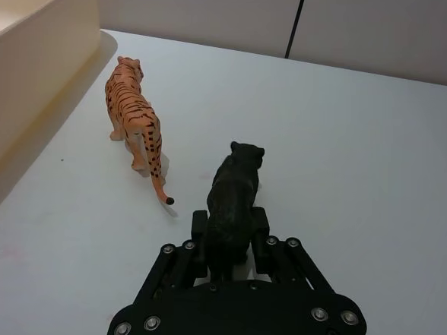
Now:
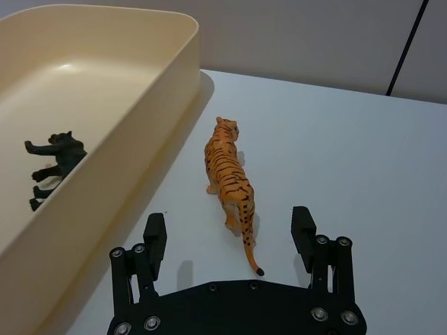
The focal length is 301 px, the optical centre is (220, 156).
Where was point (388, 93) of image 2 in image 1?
[286, 56]
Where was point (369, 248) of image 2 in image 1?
[275, 178]
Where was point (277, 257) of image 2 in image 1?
[188, 193]
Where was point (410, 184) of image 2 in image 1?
[306, 126]
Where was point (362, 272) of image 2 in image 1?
[269, 198]
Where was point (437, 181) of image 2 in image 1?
[328, 124]
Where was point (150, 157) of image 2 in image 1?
[41, 104]
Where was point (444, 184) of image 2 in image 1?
[333, 126]
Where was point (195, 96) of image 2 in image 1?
[96, 51]
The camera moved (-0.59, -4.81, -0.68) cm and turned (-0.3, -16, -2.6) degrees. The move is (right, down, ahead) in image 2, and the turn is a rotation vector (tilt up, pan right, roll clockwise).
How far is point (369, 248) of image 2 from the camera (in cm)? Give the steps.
In image 1: (275, 178)
Lens distortion: small
Without the rotation = (275, 178) rotated by (0.3, 16, 2.6) degrees = (368, 183)
Shift in y = 183 - 248 = -65 px
Pixels from centre = 183 - 156 = 27 px
Depth = (focal length * move down - pixels from centre * move ahead) / shift = (301 * (-4.81) - 27 * (-0.68)) / (-65) = (-1447.81 - (-18.36)) / (-65) = -1429.45 / (-65) = 22.0 cm
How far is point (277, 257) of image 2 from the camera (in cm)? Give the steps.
In image 1: (188, 193)
Lens distortion: small
Without the rotation = (188, 193) rotated by (0.3, 16, 2.6) degrees = (271, 192)
Shift in y = 192 - 257 = -65 px
Pixels from centre = 192 - 156 = 36 px
Depth = (focal length * move down - pixels from centre * move ahead) / shift = (301 * (-4.81) - 36 * (-0.68)) / (-65) = (-1447.81 - (-24.48)) / (-65) = -1423.33 / (-65) = 21.9 cm
